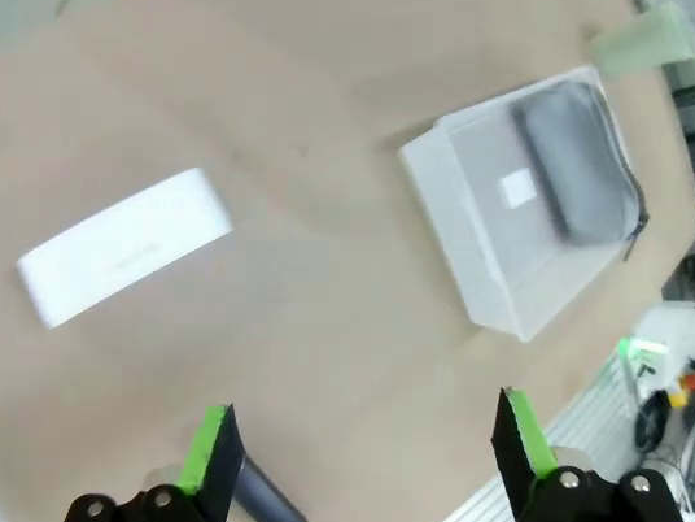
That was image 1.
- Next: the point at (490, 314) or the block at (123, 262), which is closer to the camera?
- The block at (123, 262)
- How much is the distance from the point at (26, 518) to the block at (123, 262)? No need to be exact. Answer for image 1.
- ~24 cm
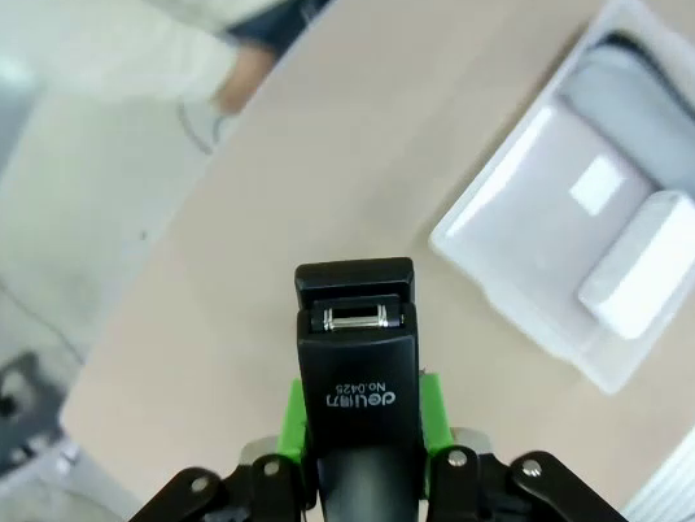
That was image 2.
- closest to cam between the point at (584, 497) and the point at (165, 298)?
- The point at (584, 497)
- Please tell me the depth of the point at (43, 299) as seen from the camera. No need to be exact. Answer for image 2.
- ~148 cm
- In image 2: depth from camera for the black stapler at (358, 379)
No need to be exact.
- ~11 cm
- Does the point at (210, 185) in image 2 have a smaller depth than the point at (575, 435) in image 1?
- Yes
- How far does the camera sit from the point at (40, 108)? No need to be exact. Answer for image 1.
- ~29 cm
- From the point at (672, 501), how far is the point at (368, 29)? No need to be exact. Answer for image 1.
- ~46 cm
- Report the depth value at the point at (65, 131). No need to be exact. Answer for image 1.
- ~30 cm
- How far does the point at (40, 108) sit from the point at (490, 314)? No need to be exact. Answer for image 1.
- ~43 cm
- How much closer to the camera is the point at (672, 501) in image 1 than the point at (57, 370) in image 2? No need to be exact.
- 143 cm
